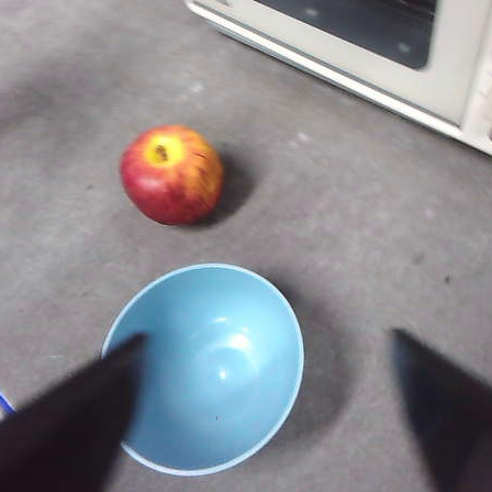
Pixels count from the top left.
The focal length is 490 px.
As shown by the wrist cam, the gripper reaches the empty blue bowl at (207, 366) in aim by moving down.
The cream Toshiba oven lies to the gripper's right.
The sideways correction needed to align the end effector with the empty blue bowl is 4.2cm left.
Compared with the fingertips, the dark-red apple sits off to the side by 7.0cm left.
